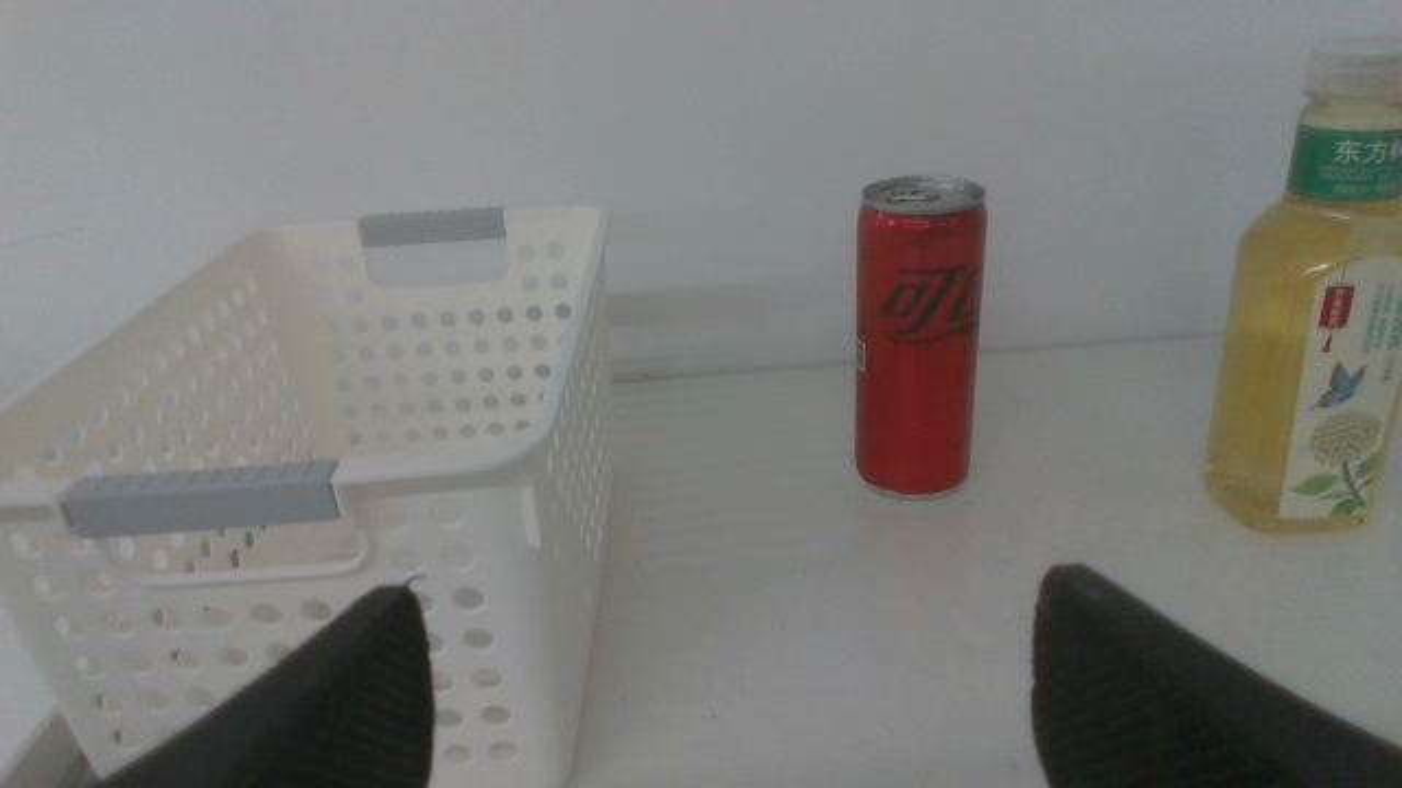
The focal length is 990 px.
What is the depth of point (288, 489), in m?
0.26
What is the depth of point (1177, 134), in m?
0.58
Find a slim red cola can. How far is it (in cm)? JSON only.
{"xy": [918, 338], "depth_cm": 43.7}
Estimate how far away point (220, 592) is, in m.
0.28
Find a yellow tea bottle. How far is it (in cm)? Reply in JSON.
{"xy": [1319, 335], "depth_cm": 39.3}
